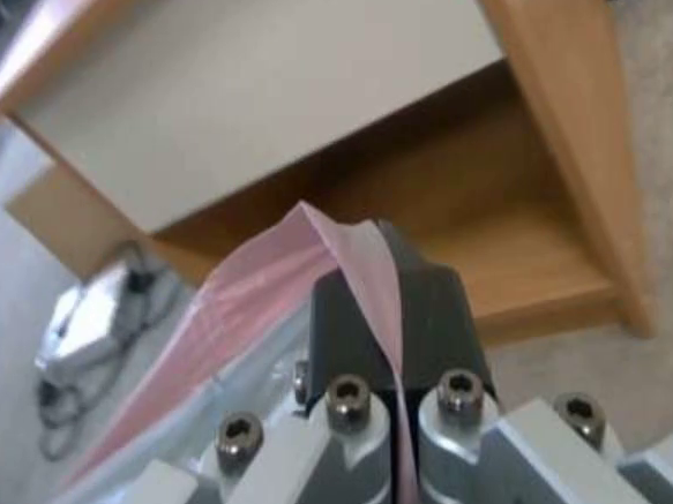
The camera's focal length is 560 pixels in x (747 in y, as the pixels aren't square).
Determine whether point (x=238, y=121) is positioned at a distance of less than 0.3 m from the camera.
no

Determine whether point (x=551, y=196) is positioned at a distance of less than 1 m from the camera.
yes

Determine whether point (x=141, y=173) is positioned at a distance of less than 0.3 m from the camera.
no

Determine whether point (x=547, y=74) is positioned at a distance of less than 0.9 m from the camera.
yes

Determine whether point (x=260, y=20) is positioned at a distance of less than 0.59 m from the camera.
yes

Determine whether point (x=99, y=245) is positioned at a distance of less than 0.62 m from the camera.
no

